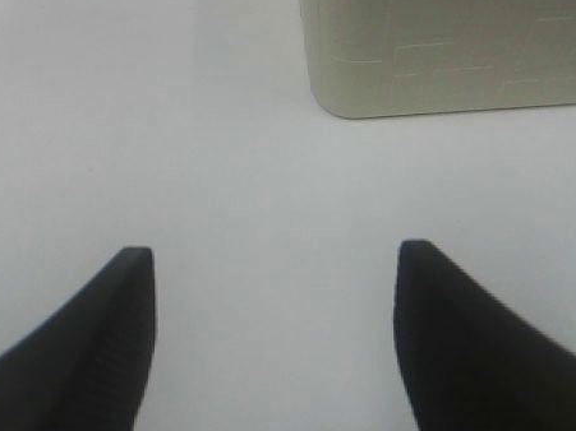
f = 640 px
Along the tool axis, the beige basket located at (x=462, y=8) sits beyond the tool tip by twenty-seven centimetres.
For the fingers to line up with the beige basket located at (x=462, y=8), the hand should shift twelve centimetres to the right.
